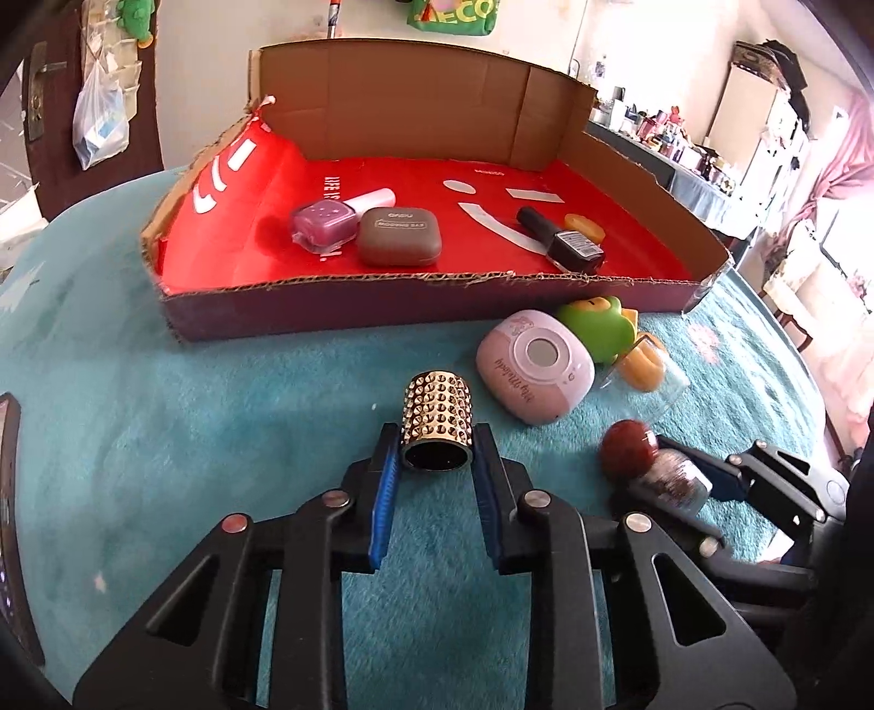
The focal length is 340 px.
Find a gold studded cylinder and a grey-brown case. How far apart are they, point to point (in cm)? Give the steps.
Gold studded cylinder: pixel (437, 414), depth ≈ 11.1 cm
Grey-brown case: pixel (398, 234), depth ≈ 18.5 cm
Gap across the image ≈ 9.0 cm
Depth gap = 18.5 − 11.1 = 7.4 cm
Straight-line distance = √(gap across the image² + depth gap²) = √(9.0² + 7.4²) = 11.7 cm
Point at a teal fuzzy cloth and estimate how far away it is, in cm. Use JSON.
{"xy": [191, 437], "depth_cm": 10.9}
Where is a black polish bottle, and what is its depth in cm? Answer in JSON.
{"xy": [568, 240], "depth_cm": 21.6}
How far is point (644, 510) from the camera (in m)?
0.099
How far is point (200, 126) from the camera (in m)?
0.874
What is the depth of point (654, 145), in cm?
124.9
